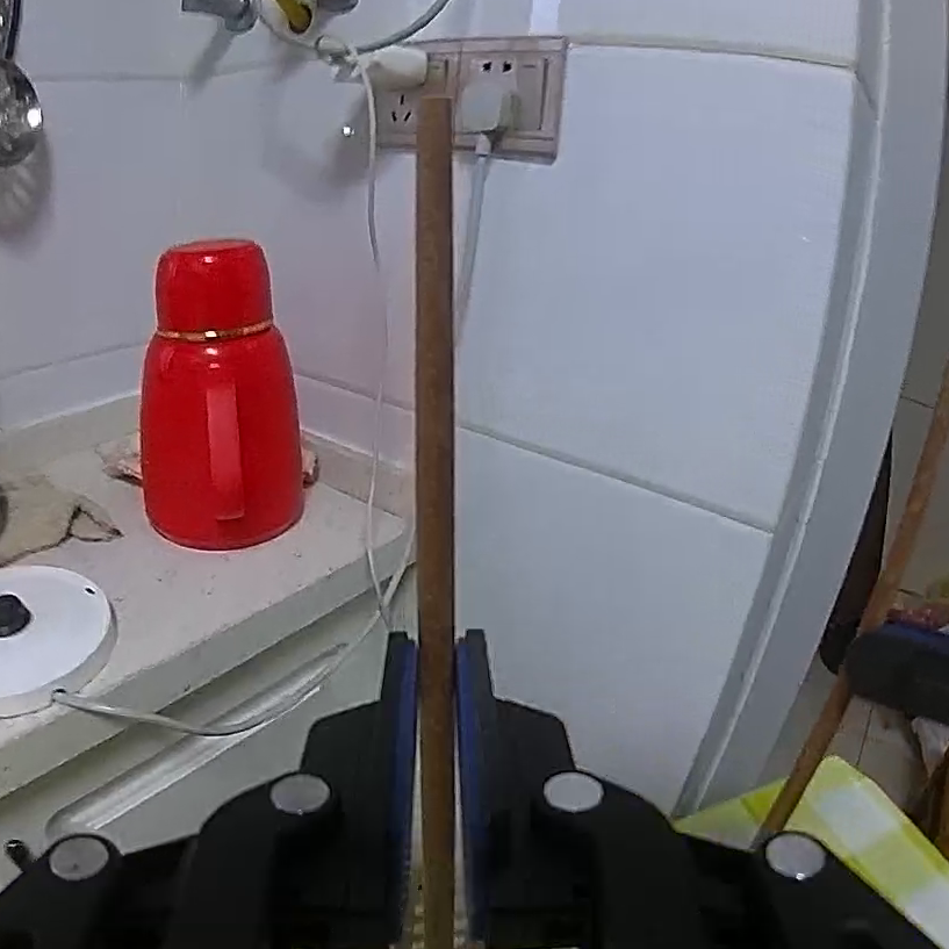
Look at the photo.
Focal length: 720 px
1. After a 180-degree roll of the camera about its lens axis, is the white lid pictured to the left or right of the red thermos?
Right.
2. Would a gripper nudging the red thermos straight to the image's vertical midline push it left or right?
Right.
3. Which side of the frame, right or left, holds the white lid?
Left.
